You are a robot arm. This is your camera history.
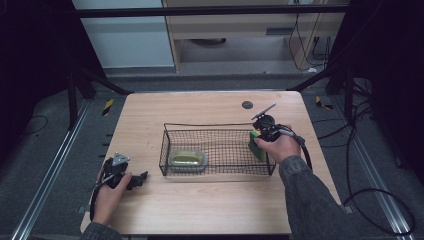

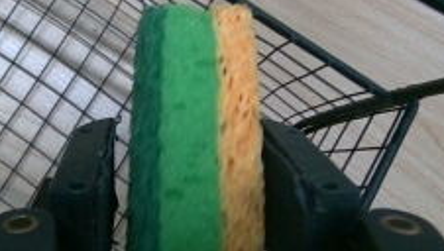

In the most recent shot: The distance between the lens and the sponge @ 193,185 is 7.8 cm.
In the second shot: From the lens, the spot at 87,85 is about 18.1 cm away.
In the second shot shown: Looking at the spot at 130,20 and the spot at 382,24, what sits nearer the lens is the spot at 130,20.
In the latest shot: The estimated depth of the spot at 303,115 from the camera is 20.3 cm.
